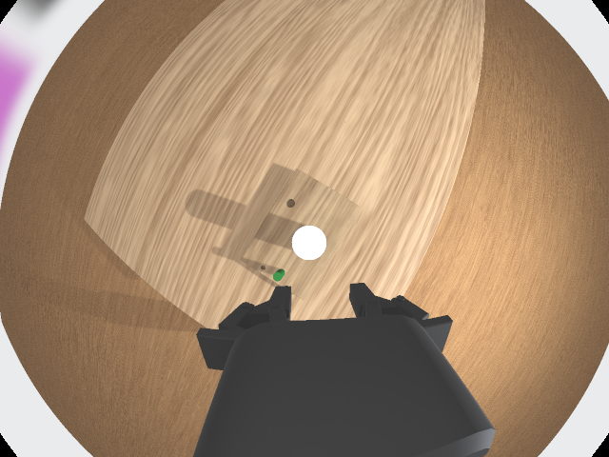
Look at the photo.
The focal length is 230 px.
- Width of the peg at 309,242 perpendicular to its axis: 3.7 cm
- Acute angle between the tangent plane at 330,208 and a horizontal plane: 0°
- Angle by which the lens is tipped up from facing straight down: 3°
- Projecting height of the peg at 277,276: 3.0 cm
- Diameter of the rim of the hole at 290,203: 1.2 cm
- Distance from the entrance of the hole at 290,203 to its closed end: 1.6 cm
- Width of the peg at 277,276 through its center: 1.1 cm
